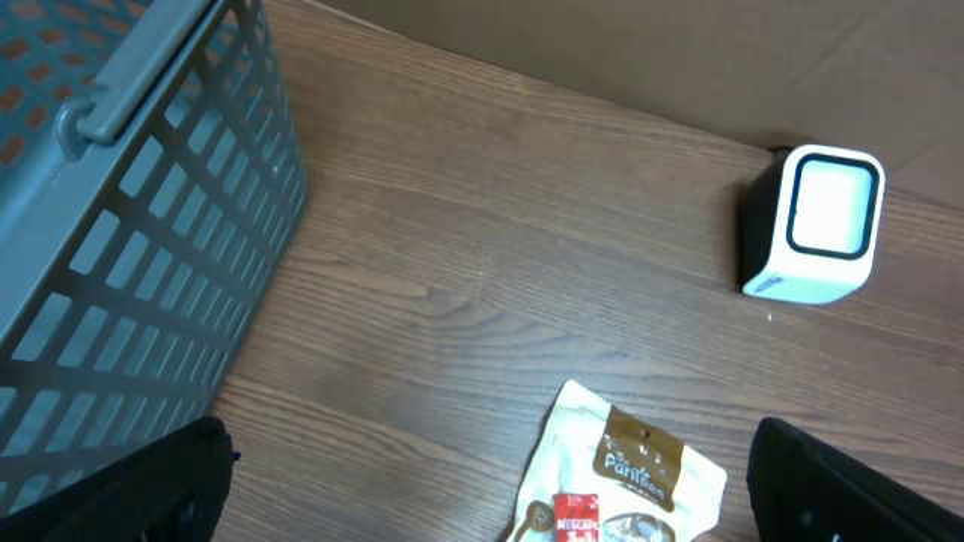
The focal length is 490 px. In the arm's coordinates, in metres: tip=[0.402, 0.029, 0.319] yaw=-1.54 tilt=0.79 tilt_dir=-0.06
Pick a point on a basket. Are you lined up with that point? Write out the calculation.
Basket: at (152, 182)
Where the gripper would land if it went straight down: (442, 440)
Gap right in the image ~ -0.136 m
Gap up in the image ~ 0.106 m
Image right, in the arm's axes = (cos(yaw), sin(yaw)) = (cos(-1.54), sin(-1.54)) = (0.031, -1.000)
Image up, in the arm's axes = (-sin(yaw), cos(yaw)) = (1.000, 0.031)
Move = gap right * image right + gap up * image up = -0.136 * (0.031, -1.000) + 0.106 * (1.000, 0.031) = (0.102, 0.139) m
Goal = tip + move = (0.402, 0.029) + (0.102, 0.139) = (0.504, 0.168) m
Length of the move = sqrt(0.102**2 + 0.139**2) = 0.172 m
Lined up (within 0.02 m)? 0.172 >= 0.02, so no
